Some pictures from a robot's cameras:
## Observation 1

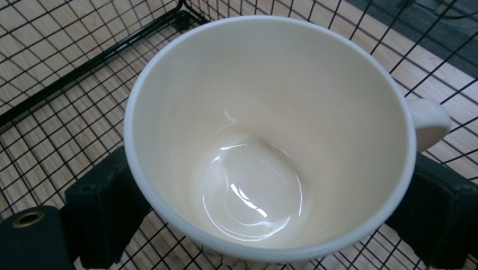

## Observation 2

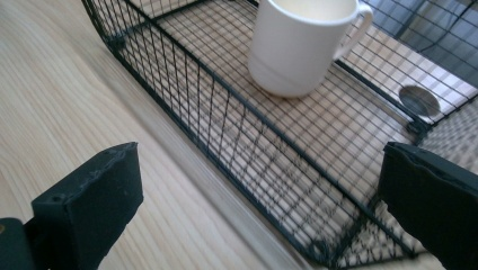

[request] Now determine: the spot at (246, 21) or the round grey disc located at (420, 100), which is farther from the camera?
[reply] the spot at (246, 21)
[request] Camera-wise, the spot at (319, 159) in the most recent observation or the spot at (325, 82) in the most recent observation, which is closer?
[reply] the spot at (319, 159) in the most recent observation
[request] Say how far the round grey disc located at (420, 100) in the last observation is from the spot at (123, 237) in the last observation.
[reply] ~33 centimeters
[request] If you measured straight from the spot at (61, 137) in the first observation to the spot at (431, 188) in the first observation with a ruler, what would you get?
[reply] ~21 centimeters
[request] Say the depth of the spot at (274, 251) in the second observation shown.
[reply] ~19 centimeters
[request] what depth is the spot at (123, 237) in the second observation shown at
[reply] ~18 centimeters
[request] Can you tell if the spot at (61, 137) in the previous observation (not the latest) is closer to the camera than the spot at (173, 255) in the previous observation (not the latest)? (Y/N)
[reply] N
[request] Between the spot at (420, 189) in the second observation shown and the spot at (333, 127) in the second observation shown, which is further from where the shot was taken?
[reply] the spot at (333, 127) in the second observation shown
